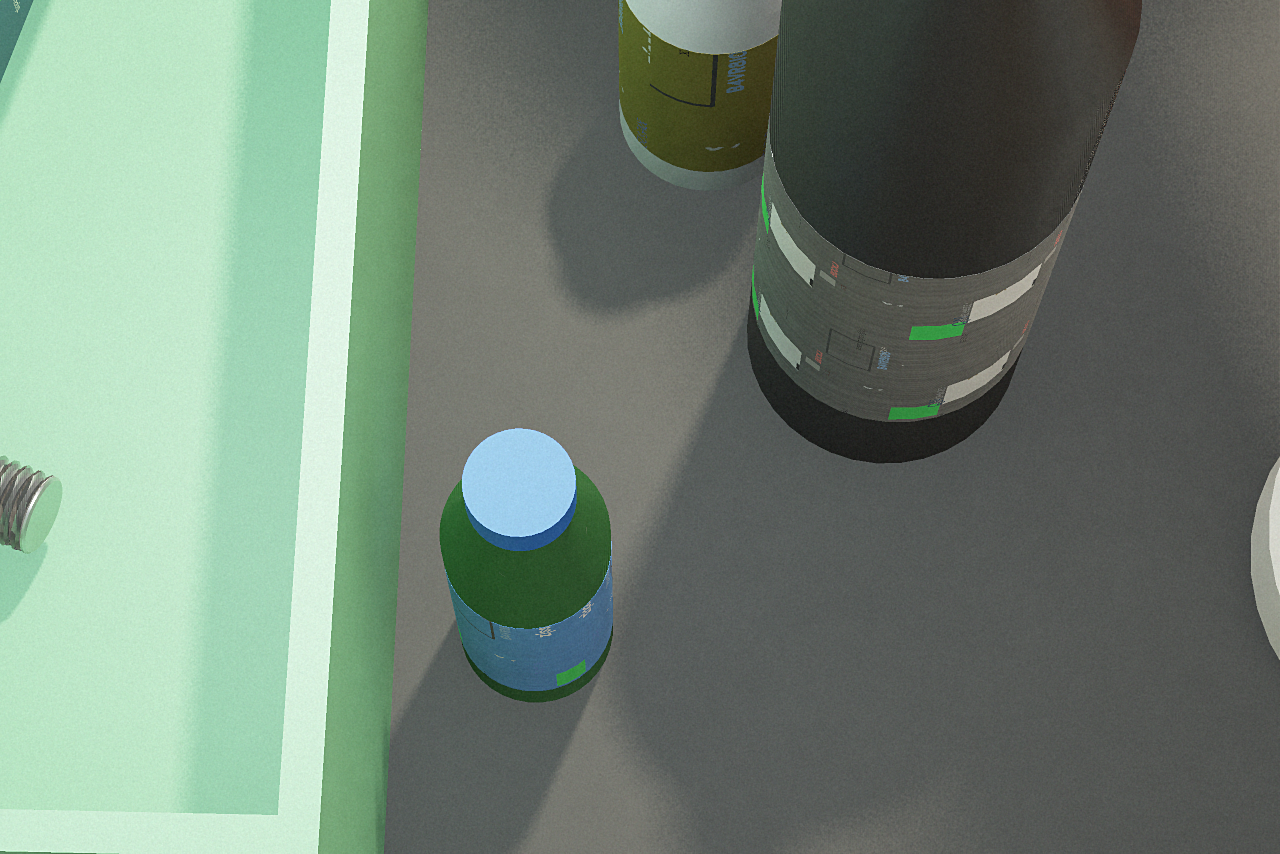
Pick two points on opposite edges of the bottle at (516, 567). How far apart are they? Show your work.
Actual size ≈ 4.6 cm
Edges: (447, 579), (611, 551)
Size in the image = √((611 - 447)² + (579 - 551)²) = 166 px
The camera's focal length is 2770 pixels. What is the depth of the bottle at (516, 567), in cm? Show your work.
Depth = focal length · actual size / size in the image = 2770 · 4.6 / 166 = 76.8 cm
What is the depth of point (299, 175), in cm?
91.5
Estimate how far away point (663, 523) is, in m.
0.879
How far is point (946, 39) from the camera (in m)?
0.645
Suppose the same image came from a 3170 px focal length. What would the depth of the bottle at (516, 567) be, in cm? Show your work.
Depth = focal length · actual size / size in the image = 3170 · 4.6 / 166 = 87.8 cm
